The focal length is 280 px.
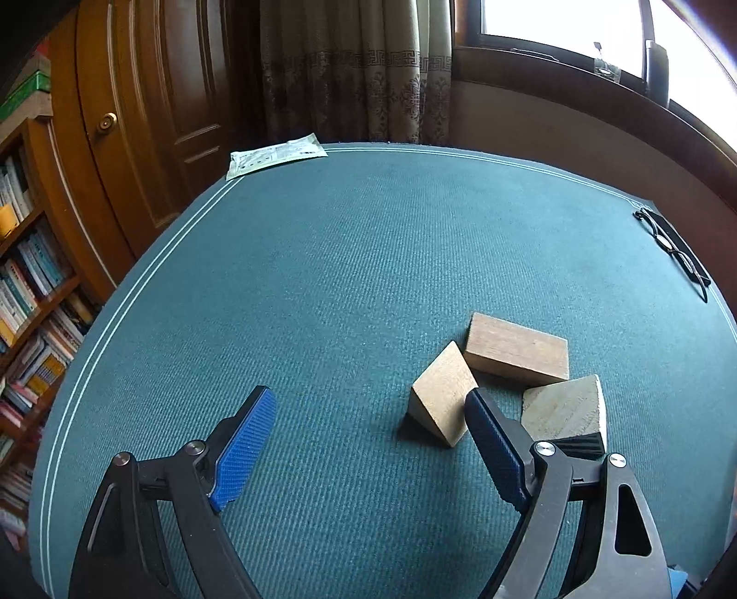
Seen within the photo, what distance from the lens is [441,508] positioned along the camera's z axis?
0.310ft

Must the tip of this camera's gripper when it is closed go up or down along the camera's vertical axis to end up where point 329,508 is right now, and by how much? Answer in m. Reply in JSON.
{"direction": "down", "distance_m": 0.047}

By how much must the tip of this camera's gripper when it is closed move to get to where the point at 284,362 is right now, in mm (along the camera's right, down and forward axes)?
(-44, -8, 14)

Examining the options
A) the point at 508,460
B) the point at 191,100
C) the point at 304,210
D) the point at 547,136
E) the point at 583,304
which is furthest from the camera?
the point at 191,100

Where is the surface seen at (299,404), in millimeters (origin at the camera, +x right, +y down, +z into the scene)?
(-34, 45, 129)

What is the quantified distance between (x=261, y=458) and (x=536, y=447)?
11.2 cm

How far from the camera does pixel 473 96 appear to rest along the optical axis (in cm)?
56.7

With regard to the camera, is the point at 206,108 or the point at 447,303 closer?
the point at 447,303

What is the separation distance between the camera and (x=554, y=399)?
0.360 feet

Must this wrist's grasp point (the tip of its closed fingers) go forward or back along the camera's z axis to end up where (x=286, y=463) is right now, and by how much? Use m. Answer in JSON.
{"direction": "back", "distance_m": 0.021}

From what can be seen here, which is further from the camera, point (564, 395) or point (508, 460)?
point (564, 395)

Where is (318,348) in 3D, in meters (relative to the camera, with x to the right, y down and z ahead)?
(-0.027, 0.020, 0.150)

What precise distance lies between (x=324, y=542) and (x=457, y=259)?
0.19 metres

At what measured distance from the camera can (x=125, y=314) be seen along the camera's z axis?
172 millimetres

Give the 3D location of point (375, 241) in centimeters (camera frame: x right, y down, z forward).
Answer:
(0.5, -5.4, 21.1)

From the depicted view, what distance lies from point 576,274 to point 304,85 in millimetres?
882

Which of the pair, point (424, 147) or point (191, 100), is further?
point (191, 100)

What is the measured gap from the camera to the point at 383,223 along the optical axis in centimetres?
22.8

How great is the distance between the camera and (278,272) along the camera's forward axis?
0.632ft

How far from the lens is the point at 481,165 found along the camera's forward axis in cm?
32.6

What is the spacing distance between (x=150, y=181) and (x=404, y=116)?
0.83 m

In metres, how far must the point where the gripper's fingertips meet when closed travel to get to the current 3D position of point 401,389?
0.02

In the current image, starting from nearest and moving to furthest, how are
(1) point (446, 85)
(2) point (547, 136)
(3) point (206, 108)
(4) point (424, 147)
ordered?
(4) point (424, 147) < (2) point (547, 136) < (1) point (446, 85) < (3) point (206, 108)

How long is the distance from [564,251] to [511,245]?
0.06 metres

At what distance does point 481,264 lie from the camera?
7.54 inches

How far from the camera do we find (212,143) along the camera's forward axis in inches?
29.98

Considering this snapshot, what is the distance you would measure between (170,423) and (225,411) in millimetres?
37
